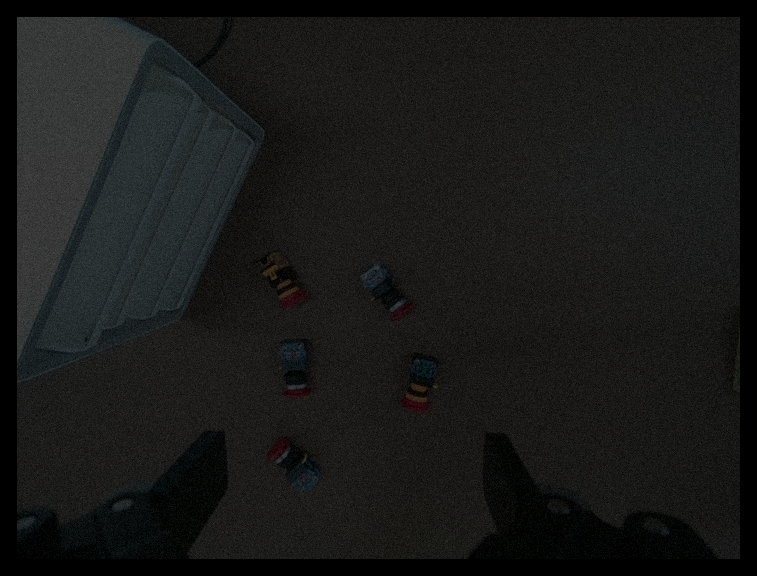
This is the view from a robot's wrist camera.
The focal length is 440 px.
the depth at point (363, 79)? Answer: approx. 58 centimeters
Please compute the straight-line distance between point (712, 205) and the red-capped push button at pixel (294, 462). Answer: approx. 69 centimeters
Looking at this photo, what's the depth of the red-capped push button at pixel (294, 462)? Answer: approx. 63 centimeters
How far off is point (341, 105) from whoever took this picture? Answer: approx. 58 centimeters
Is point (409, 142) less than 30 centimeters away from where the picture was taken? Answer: nope
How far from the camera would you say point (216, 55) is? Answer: approx. 58 centimeters
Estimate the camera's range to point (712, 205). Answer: approx. 60 centimeters
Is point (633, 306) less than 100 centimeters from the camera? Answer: yep
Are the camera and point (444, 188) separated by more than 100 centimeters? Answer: nope
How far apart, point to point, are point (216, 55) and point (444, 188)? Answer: approx. 35 centimeters
